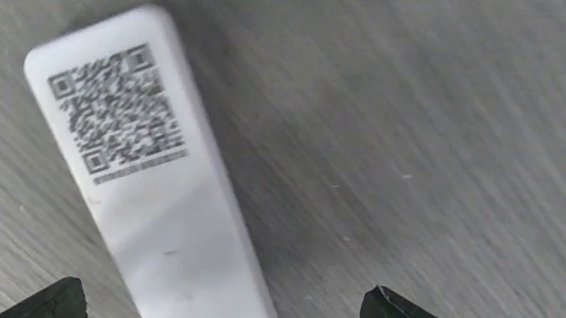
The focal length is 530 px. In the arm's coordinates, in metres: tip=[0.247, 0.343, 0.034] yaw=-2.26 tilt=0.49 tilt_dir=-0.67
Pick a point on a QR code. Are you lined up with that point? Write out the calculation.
QR code: pixel (112, 97)
Where the gripper would land: (221, 291)
Gap right in the picture: about -0.026 m
Gap up in the picture: about 0.054 m
Picture right, in the arm's axes = (cos(yaw), sin(yaw)) = (cos(-2.26), sin(-2.26)) = (-0.636, -0.772)
Picture up, in the arm's axes = (-sin(yaw), cos(yaw)) = (0.772, -0.636)
Move = gap right * picture right + gap up * picture up = -0.026 * (-0.636, -0.772) + 0.054 * (0.772, -0.636) = (0.058, -0.014) m
Target = tip + move = (0.247, 0.343) + (0.058, -0.014) = (0.305, 0.329) m
Length of the move = sqrt(0.058^2 + (-0.014)^2) = 0.060 m
Lined up (within 0.02 m)? 0.060 >= 0.02, so no
